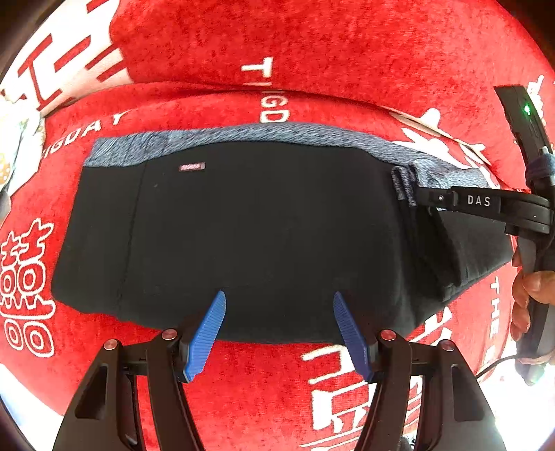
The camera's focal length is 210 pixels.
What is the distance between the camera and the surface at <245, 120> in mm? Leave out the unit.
210
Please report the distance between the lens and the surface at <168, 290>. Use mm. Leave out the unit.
145
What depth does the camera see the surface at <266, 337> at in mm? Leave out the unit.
145
